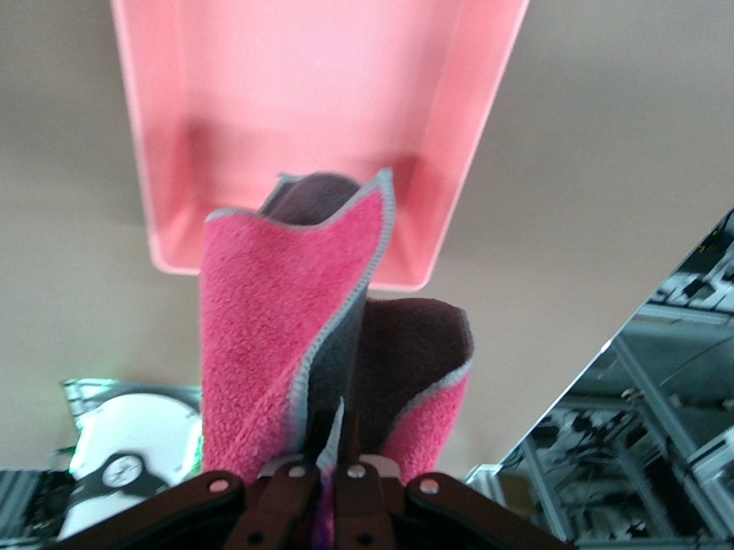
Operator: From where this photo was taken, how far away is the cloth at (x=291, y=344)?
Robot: The camera is 16.1 cm from the cloth at (x=291, y=344).
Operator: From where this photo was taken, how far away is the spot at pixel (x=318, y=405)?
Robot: The camera is 15.8 cm from the spot at pixel (x=318, y=405).
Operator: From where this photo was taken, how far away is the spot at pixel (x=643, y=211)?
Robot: The camera is 51.8 cm from the spot at pixel (x=643, y=211).
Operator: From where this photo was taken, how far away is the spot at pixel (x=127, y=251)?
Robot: The camera is 48.2 cm from the spot at pixel (x=127, y=251).
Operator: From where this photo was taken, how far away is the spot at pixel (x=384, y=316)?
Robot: The camera is 20.4 cm from the spot at pixel (x=384, y=316).
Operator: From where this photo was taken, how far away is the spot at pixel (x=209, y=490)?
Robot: The camera is 10.6 cm from the spot at pixel (x=209, y=490).
